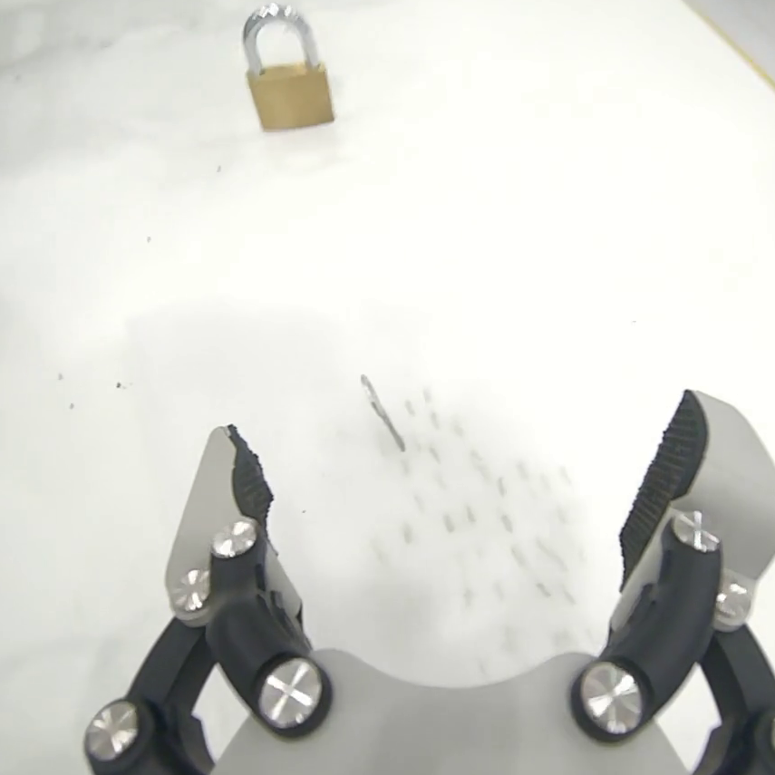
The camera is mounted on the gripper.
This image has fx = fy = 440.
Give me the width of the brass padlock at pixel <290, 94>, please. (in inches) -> Roughly 1.6 inches.
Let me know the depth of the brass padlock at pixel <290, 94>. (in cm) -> Roughly 24.6 centimetres.
